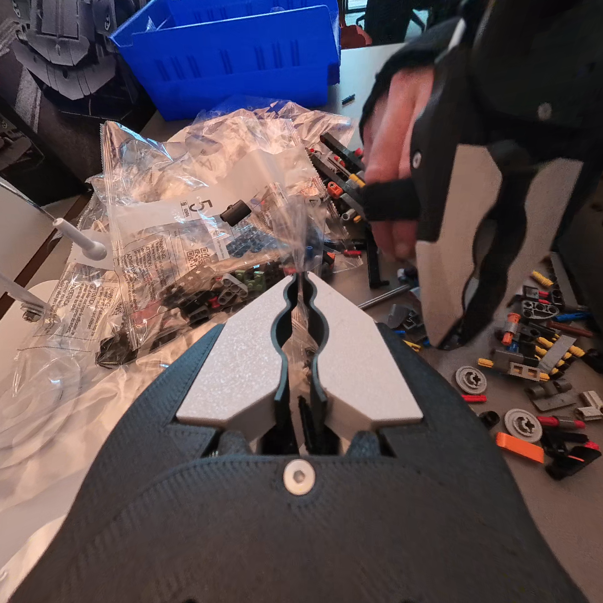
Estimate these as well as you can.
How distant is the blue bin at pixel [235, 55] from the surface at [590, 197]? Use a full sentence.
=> The blue bin at pixel [235, 55] lies at a distance from the surface at [590, 197] of about 41.8 cm.
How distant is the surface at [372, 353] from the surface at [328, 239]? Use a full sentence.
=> The surface at [372, 353] lies at a distance from the surface at [328, 239] of about 16.7 cm.
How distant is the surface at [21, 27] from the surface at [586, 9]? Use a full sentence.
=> The surface at [21, 27] lies at a distance from the surface at [586, 9] of about 45.4 cm.
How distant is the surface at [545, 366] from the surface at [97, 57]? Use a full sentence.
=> The surface at [545, 366] lies at a distance from the surface at [97, 57] of about 58.7 cm.
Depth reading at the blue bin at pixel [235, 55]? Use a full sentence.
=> In camera coordinates, the blue bin at pixel [235, 55] has a depth of 32.9 cm.
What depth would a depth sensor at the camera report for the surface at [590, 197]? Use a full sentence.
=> In camera coordinates, the surface at [590, 197] has a depth of 21.0 cm.
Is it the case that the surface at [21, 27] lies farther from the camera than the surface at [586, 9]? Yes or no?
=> yes
